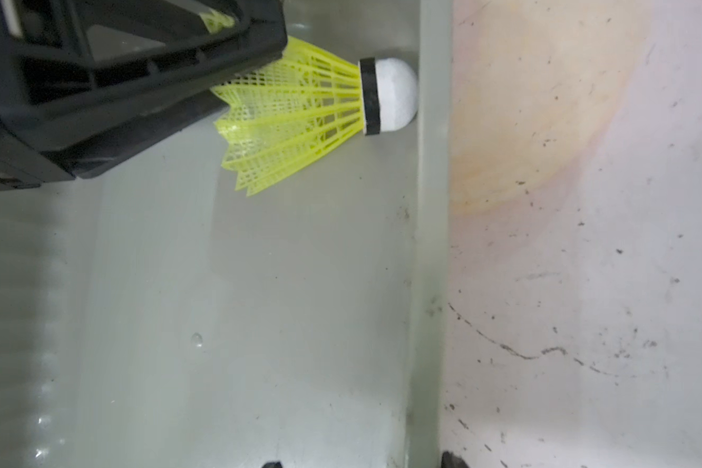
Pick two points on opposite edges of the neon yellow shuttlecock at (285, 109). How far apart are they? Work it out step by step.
True span ~ 7.3 cm
Opposite edges: (224, 137), (397, 59)
Apparent span = sqrt((397 - 224)**2 + (137 - 59)**2) = 190 px
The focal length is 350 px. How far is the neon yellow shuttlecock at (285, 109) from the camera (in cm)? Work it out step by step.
Distance = focal length * true span / apparent span = 350 * 7.3 / 190 = 13.4 cm
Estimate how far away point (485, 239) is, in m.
0.146
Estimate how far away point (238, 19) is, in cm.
11.3
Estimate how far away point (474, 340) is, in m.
0.145
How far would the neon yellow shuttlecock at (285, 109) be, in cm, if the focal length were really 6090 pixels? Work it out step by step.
Distance = focal length * true span / apparent span = 6090 * 7.3 / 190 = 234.0 cm
